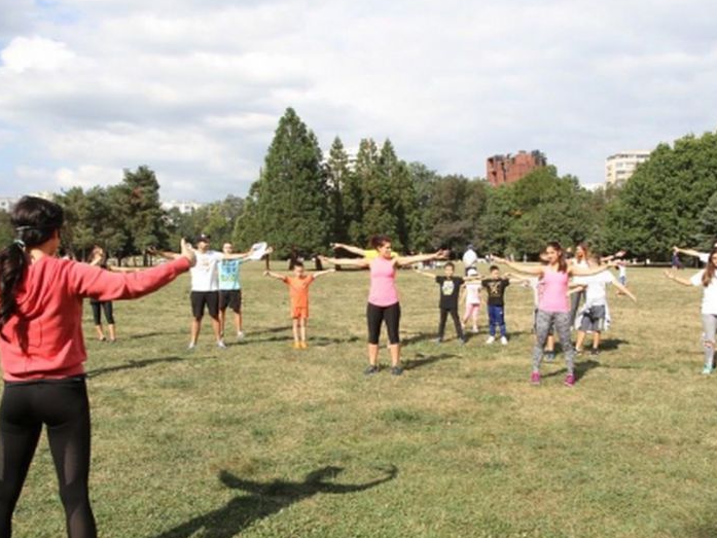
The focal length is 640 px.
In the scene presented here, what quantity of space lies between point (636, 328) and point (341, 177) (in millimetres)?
51097

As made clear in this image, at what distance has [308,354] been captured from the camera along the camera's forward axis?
13.1 meters

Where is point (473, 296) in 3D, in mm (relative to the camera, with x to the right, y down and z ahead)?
(2982, 719, 16591)

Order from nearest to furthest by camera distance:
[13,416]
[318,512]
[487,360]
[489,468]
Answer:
[13,416] < [318,512] < [489,468] < [487,360]

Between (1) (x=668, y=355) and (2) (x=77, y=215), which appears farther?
(2) (x=77, y=215)

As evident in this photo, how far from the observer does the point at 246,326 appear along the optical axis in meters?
18.2

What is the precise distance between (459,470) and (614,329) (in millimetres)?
12259

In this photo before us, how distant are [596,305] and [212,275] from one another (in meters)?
7.96

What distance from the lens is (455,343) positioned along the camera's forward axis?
48.4 ft

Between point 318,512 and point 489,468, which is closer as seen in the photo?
point 318,512

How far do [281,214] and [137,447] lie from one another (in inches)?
2048

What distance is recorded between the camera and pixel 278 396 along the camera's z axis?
9.40 m

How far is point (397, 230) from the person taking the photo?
66.1 meters

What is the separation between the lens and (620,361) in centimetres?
1216

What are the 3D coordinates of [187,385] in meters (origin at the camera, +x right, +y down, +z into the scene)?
(-2.67, 1.82, 10.19)

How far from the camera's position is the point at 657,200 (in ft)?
204

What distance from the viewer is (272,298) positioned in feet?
92.0

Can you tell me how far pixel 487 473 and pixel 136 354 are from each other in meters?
9.06

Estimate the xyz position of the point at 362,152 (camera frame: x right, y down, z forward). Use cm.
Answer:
(45, -1215, 6732)

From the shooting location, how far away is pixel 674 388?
31.9 ft

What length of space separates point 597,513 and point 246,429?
4.12 meters

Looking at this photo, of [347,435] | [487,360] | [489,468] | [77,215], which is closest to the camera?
[489,468]

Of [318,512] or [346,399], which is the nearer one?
[318,512]
